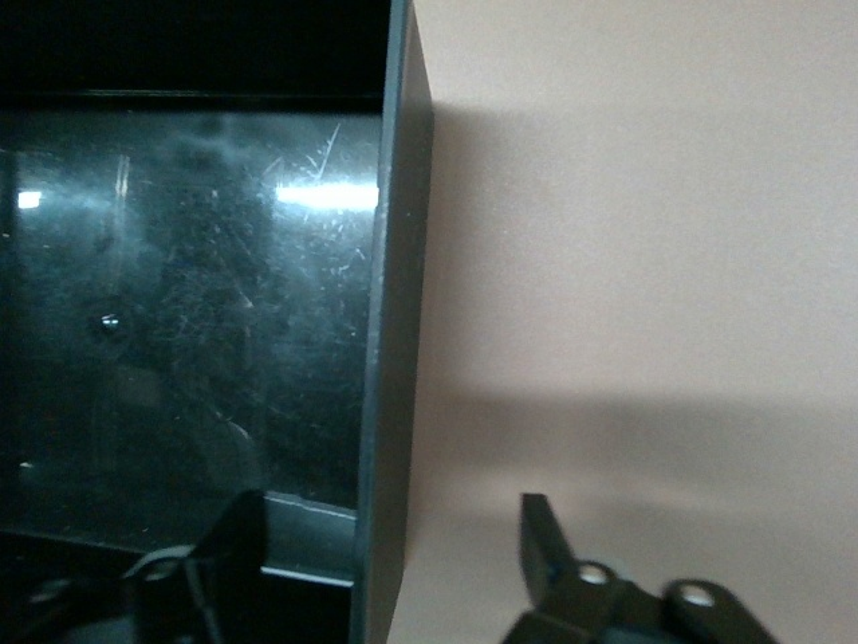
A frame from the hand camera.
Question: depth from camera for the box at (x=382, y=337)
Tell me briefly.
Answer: 5 in, roughly.

